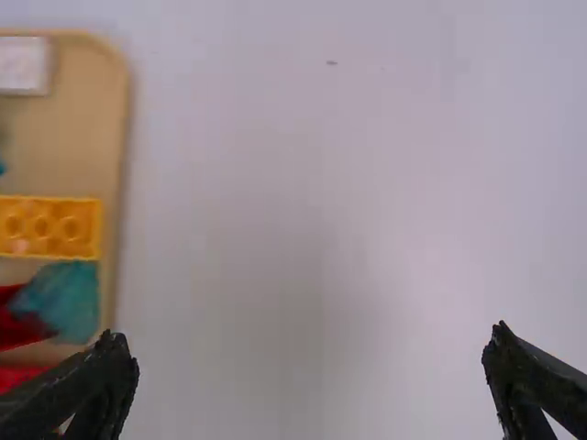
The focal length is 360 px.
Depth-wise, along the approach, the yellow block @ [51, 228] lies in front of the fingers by 9.4 cm.
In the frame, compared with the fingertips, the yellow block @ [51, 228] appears higher.
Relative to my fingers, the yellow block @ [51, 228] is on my left.
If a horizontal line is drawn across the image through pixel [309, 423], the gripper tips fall above it.
